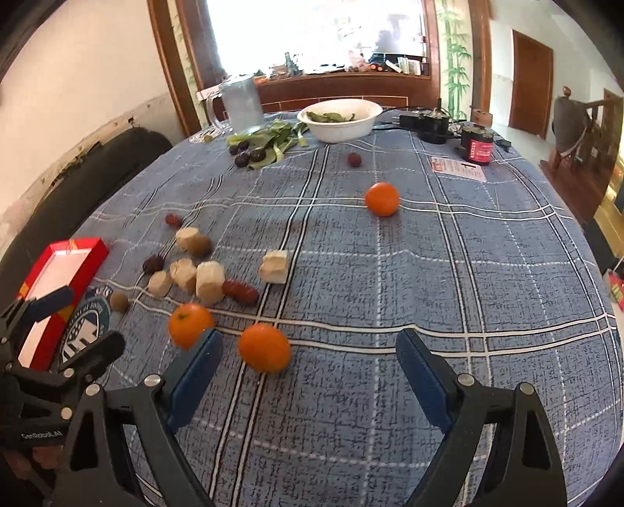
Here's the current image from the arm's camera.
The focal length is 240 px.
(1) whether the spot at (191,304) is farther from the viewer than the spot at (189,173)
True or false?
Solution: false
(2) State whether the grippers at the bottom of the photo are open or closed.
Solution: The grippers are open.
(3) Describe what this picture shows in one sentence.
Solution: Black robotic gripper arms reach over a cloth-covered table with orange fruits, pale chunks, small dark red and brown items, a white bowl, green leaves and a clear pitcher on it.
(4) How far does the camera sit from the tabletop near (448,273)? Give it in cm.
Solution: about 17.1 cm
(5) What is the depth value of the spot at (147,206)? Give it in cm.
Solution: about 33.7 cm
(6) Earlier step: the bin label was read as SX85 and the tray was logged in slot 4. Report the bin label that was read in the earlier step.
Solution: The bin label was read as SX85.
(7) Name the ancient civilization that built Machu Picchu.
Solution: The Inca civilization built Machu Picchu.
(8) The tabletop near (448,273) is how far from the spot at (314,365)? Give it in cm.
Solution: about 12.6 cm
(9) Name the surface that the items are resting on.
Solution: A table with a blue-grey plaid cloth.
